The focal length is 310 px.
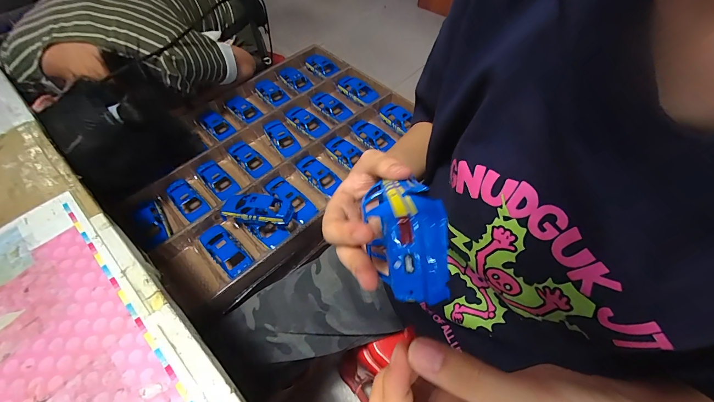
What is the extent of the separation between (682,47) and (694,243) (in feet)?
0.33

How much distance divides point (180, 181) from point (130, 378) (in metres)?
0.46

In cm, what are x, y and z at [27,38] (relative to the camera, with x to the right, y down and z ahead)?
(-56.4, -27.8, 53.5)

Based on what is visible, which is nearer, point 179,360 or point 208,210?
point 179,360

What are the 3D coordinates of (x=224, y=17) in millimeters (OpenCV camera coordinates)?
(-337, -466, 793)

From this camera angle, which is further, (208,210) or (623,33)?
(208,210)

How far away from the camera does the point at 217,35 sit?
71.7 centimetres

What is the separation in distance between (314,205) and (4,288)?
420 mm

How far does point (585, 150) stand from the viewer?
0.19m

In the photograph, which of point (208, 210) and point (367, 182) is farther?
point (208, 210)

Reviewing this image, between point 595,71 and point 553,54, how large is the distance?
1.04 inches

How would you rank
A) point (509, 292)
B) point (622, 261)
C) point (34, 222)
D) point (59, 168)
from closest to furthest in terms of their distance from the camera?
point (622, 261) → point (509, 292) → point (34, 222) → point (59, 168)

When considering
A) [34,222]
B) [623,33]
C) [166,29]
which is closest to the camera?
[623,33]

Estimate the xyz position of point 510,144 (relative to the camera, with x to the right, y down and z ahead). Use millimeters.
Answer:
(115, -42, 233)

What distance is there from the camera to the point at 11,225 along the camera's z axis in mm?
358

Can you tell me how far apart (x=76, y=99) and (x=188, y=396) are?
50.9 centimetres

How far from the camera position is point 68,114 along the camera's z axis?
489 millimetres

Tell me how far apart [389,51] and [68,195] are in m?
2.03

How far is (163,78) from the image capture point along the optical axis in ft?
1.98

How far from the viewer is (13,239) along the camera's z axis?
349mm

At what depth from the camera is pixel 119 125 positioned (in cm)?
51.0

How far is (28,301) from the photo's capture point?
31.1 centimetres

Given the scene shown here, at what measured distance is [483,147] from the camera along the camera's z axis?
0.25 metres
